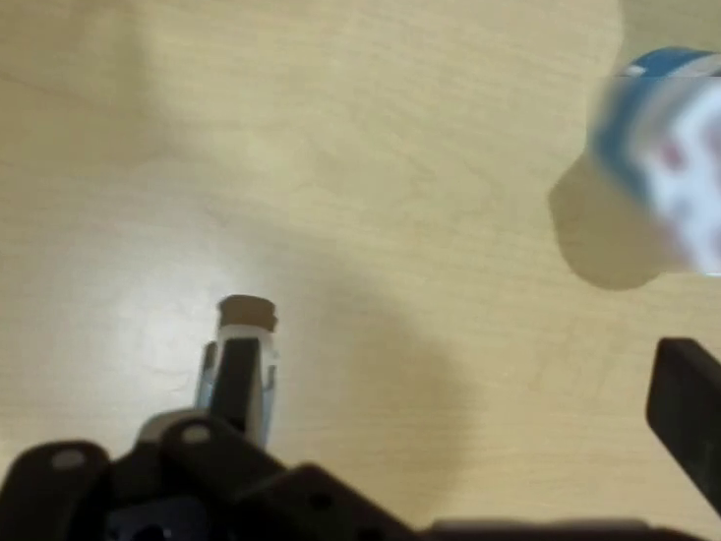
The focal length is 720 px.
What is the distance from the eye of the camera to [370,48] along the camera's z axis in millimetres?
339

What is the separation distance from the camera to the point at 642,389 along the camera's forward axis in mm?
464

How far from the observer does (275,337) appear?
401mm

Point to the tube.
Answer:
[245, 332]

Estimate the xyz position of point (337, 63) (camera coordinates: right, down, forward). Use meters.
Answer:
(-0.011, -0.096, 0.339)

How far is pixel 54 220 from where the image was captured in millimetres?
349

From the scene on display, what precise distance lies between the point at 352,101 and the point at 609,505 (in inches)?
13.46

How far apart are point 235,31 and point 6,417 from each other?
0.246m

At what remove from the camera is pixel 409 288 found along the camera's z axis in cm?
40.2

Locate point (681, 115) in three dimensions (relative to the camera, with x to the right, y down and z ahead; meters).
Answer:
(0.125, -0.060, 0.292)

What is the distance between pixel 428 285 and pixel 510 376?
8.7 cm

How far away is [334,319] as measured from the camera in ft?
1.321

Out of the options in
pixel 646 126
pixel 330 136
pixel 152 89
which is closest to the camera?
pixel 646 126

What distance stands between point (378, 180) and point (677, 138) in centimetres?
13.9

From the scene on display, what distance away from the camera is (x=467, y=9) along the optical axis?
0.339 metres

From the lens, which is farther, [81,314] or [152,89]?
[81,314]

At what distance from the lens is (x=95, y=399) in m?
0.398

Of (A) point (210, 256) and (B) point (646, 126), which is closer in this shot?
(B) point (646, 126)
